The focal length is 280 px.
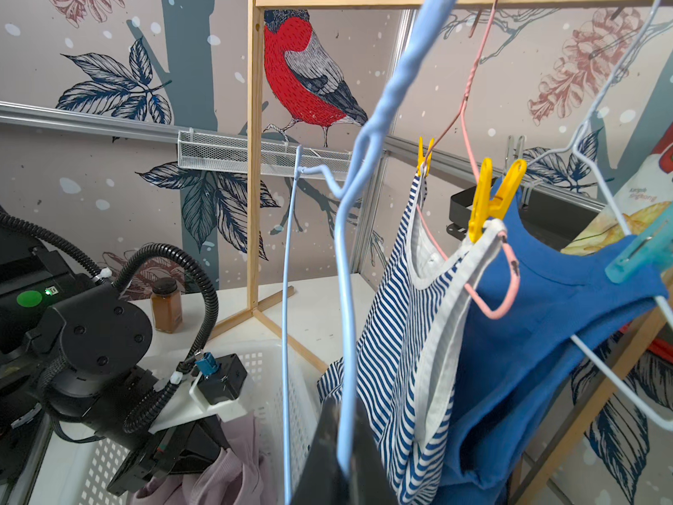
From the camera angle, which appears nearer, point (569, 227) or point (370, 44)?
point (569, 227)

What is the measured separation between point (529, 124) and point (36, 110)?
2.941ft

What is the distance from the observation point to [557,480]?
50.5cm

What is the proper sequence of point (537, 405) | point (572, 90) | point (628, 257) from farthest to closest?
point (572, 90)
point (537, 405)
point (628, 257)

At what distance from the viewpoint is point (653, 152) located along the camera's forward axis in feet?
1.146

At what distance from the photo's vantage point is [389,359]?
40.9cm

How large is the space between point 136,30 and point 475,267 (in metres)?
0.713

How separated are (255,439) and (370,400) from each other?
0.575ft

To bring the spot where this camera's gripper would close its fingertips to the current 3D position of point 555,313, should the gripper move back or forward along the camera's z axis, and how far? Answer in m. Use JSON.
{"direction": "forward", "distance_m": 0.114}

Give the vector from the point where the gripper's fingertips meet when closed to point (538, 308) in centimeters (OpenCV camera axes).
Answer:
(16.2, -0.7, 13.3)

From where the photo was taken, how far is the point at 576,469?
488 mm

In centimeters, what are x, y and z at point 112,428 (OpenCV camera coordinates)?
(-20.0, 14.7, 25.8)

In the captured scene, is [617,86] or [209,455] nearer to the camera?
[209,455]

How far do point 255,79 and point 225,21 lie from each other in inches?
8.28

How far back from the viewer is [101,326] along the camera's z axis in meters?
0.224

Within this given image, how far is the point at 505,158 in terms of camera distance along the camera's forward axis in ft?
1.856

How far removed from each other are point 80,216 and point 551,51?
0.980 metres

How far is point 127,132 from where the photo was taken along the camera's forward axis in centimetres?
57.5

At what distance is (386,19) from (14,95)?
2.598 ft

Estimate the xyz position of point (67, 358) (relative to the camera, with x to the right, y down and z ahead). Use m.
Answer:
(-0.190, 0.070, 0.203)

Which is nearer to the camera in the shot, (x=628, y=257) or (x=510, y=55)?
(x=628, y=257)

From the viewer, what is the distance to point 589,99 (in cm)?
44.6

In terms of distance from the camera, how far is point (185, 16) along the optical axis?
55.9 centimetres

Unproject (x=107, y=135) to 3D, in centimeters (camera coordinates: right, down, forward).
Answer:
(-45.0, -21.5, 56.0)

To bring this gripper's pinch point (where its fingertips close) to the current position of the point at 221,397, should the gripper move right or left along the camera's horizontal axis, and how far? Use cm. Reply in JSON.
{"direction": "left", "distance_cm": 10.5}

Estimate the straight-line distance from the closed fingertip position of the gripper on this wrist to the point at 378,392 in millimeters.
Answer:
343

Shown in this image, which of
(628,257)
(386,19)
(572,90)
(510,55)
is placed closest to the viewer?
(628,257)
